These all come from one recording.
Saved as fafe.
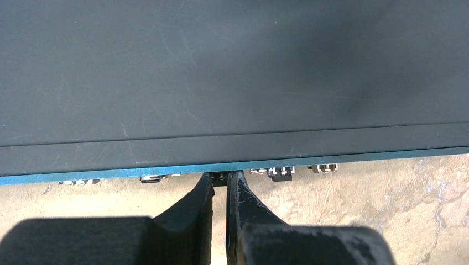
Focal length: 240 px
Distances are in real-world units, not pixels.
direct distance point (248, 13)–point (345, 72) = 0.068 m
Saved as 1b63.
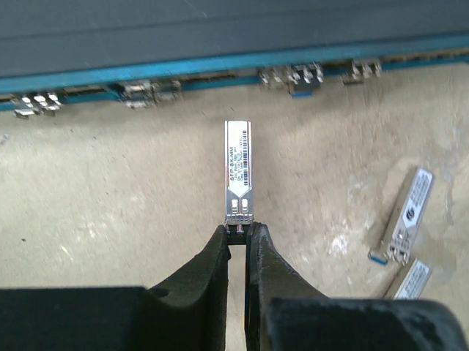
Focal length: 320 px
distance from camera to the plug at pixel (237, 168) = 0.153 m
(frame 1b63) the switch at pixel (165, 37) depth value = 0.137 m
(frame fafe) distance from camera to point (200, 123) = 0.135 m
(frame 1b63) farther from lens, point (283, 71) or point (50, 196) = Point (50, 196)
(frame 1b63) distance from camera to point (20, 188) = 0.181 m
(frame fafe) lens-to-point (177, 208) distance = 0.089 m
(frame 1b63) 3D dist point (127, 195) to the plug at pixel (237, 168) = 0.068 m
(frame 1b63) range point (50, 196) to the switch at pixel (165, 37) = 0.110 m
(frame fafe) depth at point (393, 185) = 0.194 m
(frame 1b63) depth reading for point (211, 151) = 0.180 m
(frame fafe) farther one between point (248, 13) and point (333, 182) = Point (333, 182)
